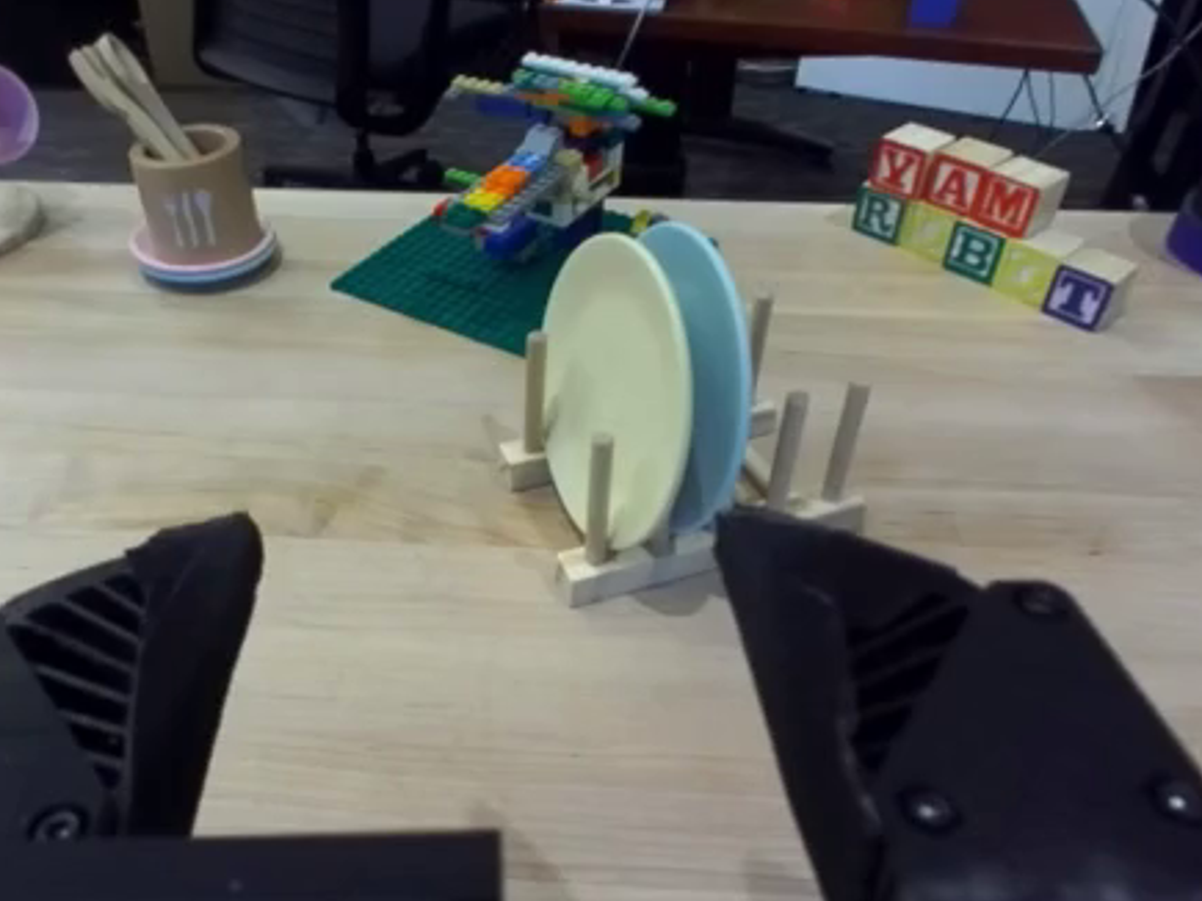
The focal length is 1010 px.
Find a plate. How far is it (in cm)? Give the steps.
Location: (620, 357)
Endpoints: (618, 236), (618, 548)
Size in the image = 548 - 236 = 312 px
Real size ≈ 11.1 cm
Depth = focal length × real size / size in the image = 1010 × 11.1 / 312 = 35.9 cm
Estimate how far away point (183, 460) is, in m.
0.443
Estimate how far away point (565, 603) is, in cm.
37.9
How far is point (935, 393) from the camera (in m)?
0.481
